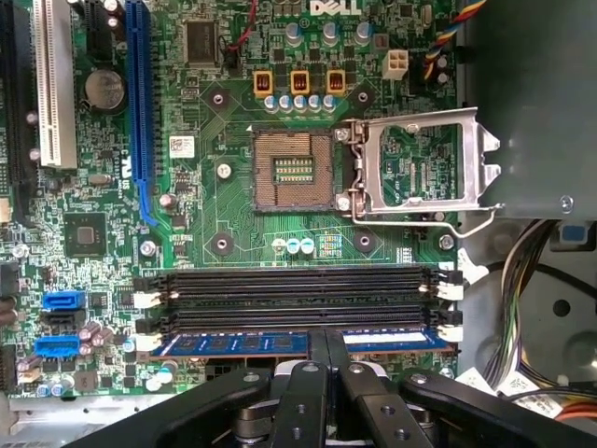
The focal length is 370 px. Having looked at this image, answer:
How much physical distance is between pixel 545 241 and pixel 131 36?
0.230 meters

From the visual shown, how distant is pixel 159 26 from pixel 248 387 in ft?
0.597

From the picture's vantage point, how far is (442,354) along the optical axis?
19.8 centimetres

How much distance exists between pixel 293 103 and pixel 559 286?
7.10 inches

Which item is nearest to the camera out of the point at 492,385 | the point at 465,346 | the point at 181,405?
the point at 181,405

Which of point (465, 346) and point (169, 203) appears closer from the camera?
point (169, 203)

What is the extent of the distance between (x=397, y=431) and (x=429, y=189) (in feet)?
0.457

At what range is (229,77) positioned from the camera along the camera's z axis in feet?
0.626

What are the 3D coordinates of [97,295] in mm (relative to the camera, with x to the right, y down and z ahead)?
(-107, 36, 194)

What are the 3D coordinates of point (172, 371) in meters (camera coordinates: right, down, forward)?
(-0.068, 0.076, 0.195)

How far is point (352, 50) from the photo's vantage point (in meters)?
0.190

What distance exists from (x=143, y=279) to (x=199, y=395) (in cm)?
9.5

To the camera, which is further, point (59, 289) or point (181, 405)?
point (59, 289)

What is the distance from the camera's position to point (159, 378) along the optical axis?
194mm

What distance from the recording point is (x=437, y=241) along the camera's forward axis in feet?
0.640

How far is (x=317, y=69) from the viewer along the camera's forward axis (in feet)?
0.625

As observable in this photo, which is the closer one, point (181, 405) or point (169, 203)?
point (181, 405)

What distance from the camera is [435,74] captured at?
184 mm

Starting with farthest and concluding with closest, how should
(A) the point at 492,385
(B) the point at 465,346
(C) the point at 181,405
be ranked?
(B) the point at 465,346 > (A) the point at 492,385 > (C) the point at 181,405

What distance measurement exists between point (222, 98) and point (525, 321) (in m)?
0.208

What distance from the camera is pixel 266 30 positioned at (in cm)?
19.0

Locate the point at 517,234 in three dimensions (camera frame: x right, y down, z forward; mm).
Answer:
(121, 4, 203)

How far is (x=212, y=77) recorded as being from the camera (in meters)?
0.191
